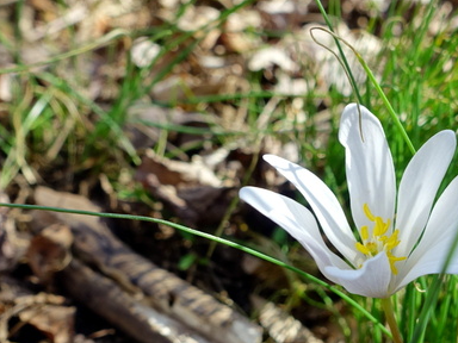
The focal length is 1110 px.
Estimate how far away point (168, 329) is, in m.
0.241
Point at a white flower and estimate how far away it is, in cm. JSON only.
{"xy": [392, 211], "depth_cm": 17.7}
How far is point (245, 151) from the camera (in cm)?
28.6
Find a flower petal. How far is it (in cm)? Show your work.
Location: (367, 164)
Edge pixels: (356, 104), (372, 225)
Span in pixels = √((372 - 356)² + (225 - 104)²) = 122 px
Real span ≈ 2.0 cm
Distance = focal length × real span / span in pixels = 1110 × 2.0 / 122 = 18.2 cm
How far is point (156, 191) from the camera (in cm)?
27.1
